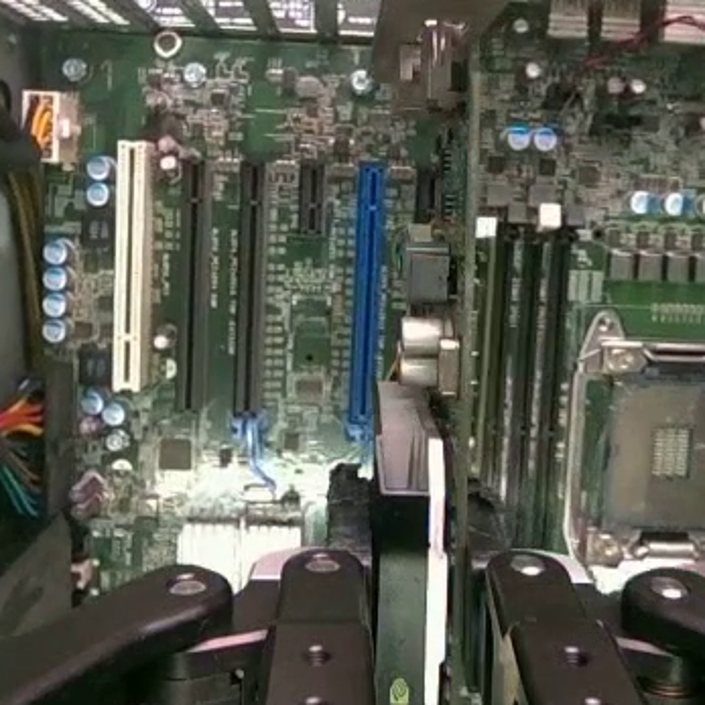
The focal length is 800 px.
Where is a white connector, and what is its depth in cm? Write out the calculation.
Pixel: (133, 291)
Endpoints: (131, 391), (136, 141)
Apparent size = √((136 − 131)² + (391 − 141)²) = 250 px
Real size ≈ 8.5 cm
Depth = focal length × real size ÷ apparent size = 800 × 8.5 ÷ 250 = 27.2 cm
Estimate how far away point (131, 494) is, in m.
0.291
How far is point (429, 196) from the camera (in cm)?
28.3
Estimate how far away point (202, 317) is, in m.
0.284
